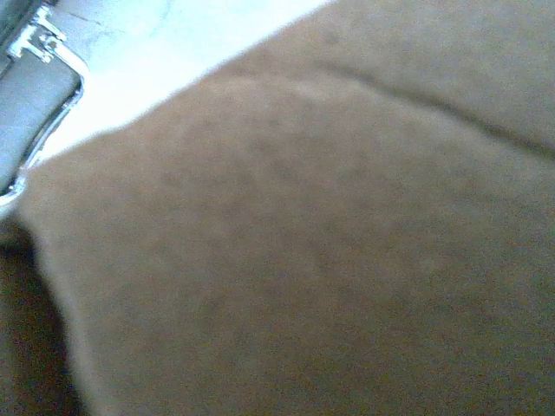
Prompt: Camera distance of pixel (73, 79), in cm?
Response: Roughly 21.3 cm.

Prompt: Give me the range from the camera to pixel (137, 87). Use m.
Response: Roughly 0.231 m.

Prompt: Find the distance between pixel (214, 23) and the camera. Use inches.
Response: Roughly 9.7 in.

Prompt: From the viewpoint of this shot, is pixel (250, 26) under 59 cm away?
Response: Yes.

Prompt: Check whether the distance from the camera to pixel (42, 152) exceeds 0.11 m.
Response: Yes.

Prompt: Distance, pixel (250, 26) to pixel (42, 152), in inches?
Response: Roughly 6.7 in.

